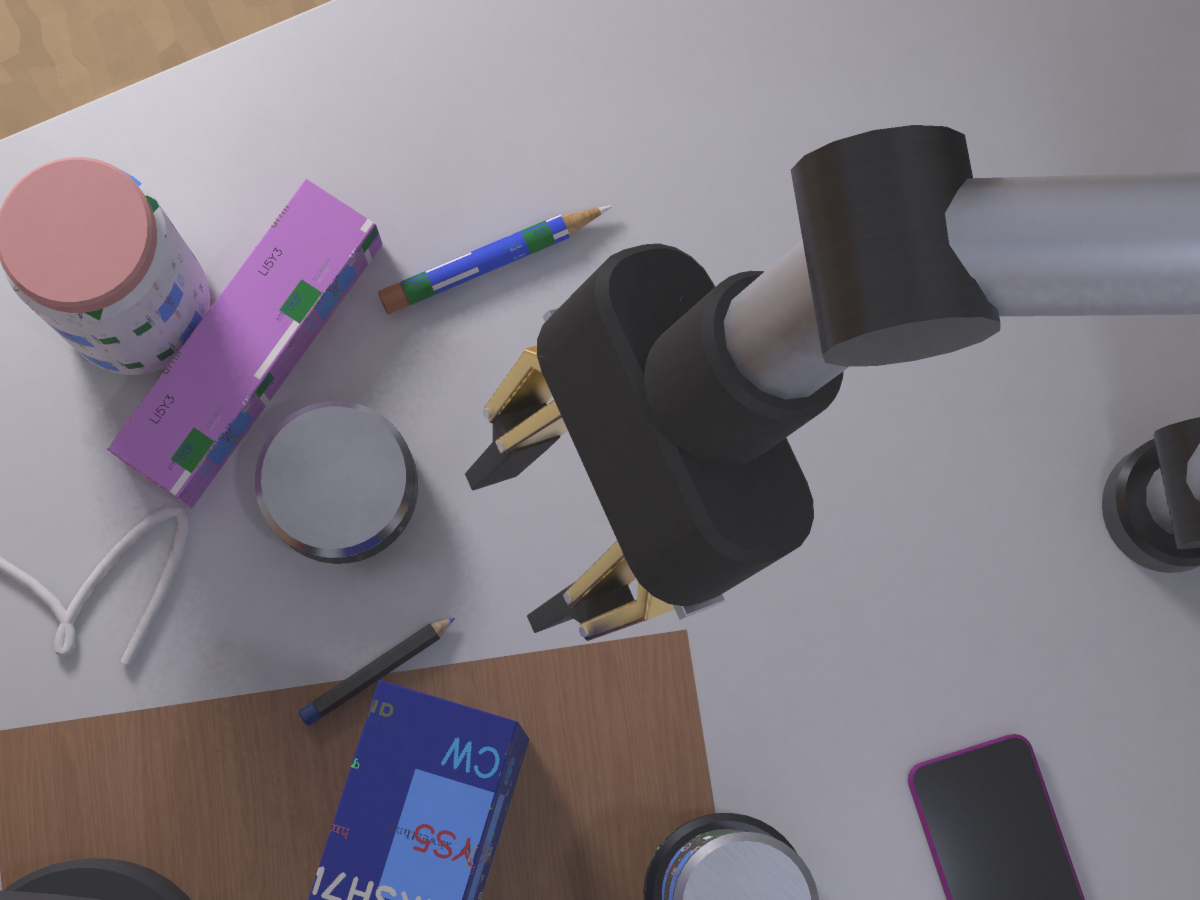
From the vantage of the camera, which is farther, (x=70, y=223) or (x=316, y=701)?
(x=316, y=701)

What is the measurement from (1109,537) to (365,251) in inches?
17.25

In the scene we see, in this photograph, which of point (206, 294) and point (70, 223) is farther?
point (206, 294)

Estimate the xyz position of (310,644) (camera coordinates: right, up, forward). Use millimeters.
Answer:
(-157, -105, 1025)

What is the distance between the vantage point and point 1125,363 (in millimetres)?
1060

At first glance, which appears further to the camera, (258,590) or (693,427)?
(258,590)

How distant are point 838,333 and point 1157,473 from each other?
0.495 metres

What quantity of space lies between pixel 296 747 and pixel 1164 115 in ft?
1.982

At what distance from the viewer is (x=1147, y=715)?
3.359 ft

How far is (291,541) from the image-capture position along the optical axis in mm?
1002

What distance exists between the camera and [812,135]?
108.3cm

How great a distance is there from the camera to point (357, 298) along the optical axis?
1062mm

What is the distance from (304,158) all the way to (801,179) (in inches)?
21.81

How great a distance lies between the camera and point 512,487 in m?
1.043

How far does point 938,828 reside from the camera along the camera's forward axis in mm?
1003

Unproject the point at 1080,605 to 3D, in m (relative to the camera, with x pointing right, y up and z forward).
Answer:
(0.262, -0.085, 1.035)

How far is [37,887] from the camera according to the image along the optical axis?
0.966m
